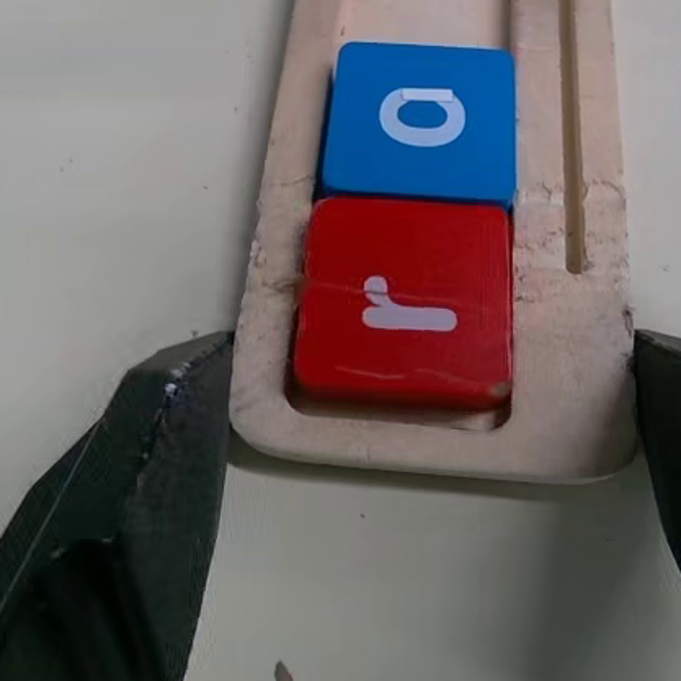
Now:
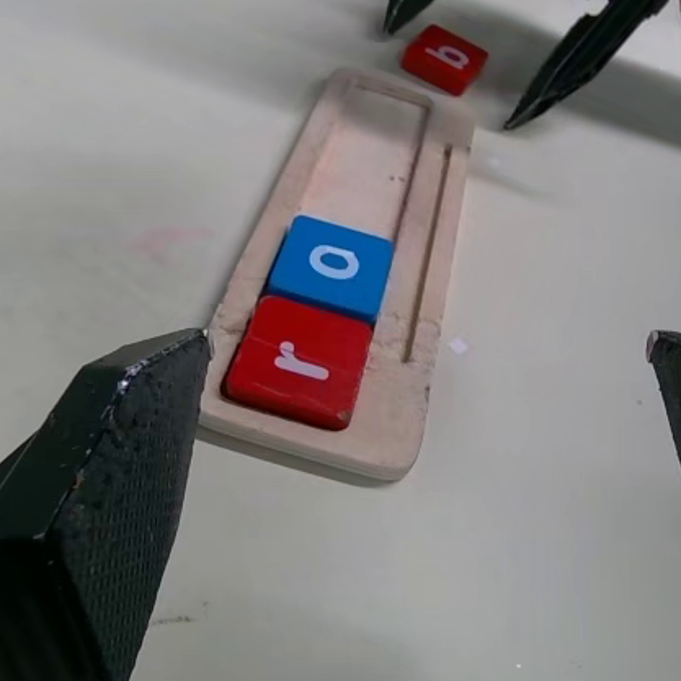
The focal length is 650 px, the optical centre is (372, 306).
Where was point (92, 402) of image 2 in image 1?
on the gripper
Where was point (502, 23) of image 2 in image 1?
out of view
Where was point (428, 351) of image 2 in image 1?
moved
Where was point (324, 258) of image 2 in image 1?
moved
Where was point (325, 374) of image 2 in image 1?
moved
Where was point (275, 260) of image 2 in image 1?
moved
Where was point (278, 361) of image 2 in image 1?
moved
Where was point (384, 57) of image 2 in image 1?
out of view
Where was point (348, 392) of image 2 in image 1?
moved
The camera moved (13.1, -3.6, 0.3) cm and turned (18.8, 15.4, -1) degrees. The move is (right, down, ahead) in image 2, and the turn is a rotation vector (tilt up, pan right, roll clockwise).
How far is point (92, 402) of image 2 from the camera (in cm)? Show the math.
Match in image 1: it moves with the camera, so can't triangulate
Depth by eye ≈ 7.0 cm
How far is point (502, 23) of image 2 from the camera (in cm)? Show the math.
Match in image 1: out of view, so can't triangulate
Depth by eye ≈ 34.1 cm
